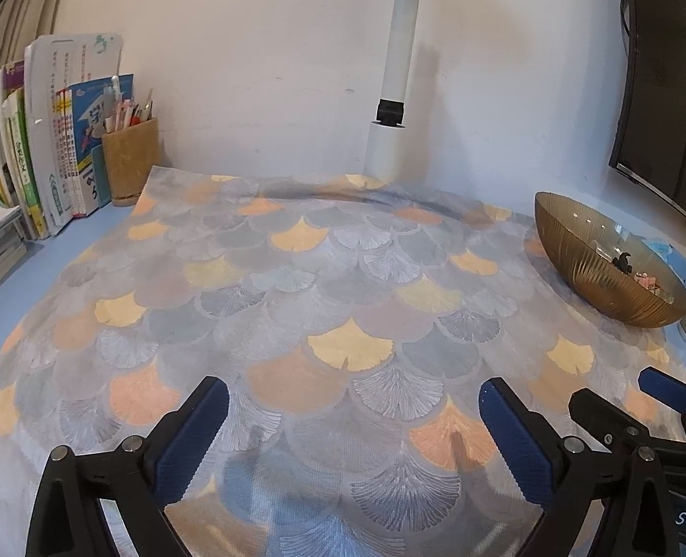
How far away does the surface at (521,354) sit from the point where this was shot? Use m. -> 0.202 m
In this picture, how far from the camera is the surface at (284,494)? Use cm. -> 11.5 cm
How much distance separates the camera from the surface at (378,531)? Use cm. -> 10.2 cm
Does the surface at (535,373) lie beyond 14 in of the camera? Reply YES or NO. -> NO
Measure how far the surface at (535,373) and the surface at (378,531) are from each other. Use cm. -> 16.0 cm
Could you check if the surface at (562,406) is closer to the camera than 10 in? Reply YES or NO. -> YES
